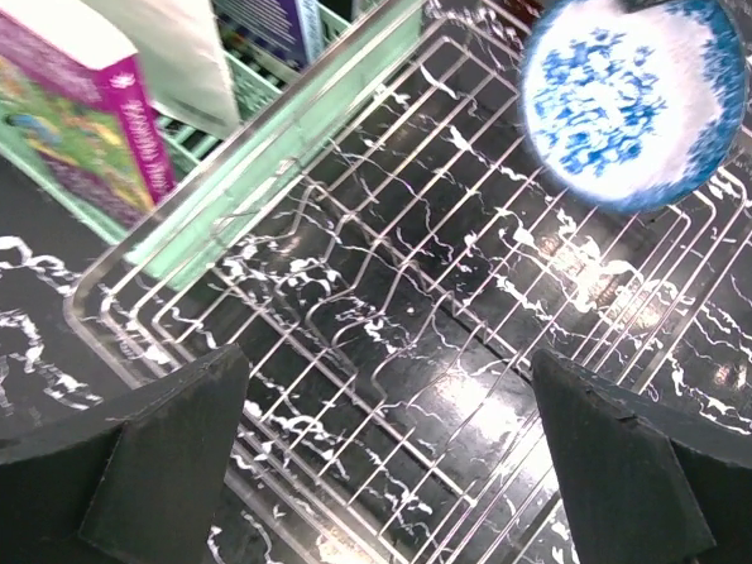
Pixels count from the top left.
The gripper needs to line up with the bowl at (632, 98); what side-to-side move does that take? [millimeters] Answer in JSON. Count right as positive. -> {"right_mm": 134}
